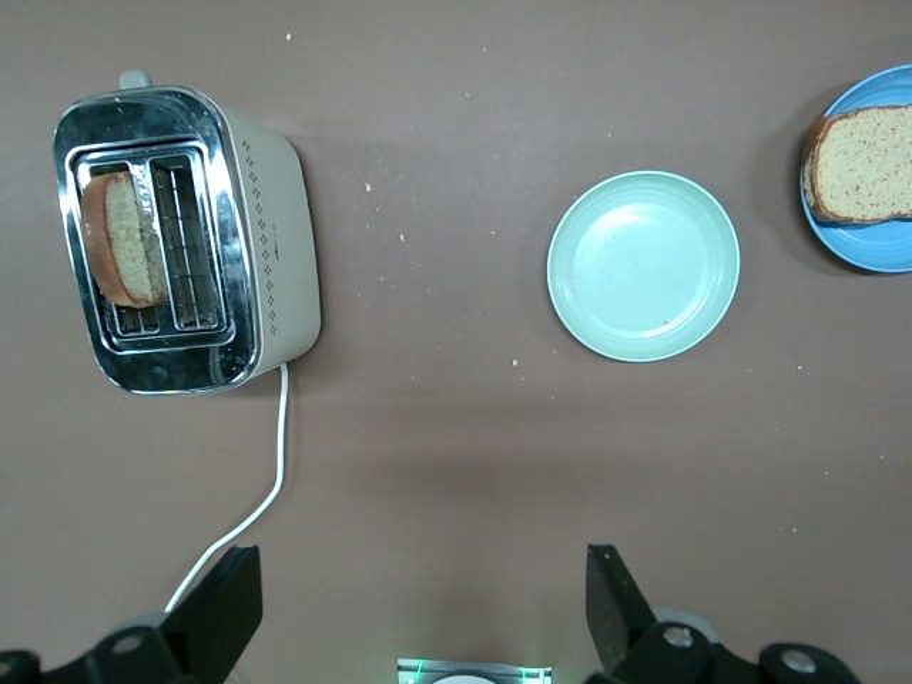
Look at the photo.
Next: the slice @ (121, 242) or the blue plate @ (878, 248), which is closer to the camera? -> The slice.
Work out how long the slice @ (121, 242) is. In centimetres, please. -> Roughly 10.0 cm.
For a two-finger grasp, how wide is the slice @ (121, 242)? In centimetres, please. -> Roughly 5.6 cm.
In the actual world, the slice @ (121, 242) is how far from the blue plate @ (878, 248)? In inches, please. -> Roughly 27.7 in.
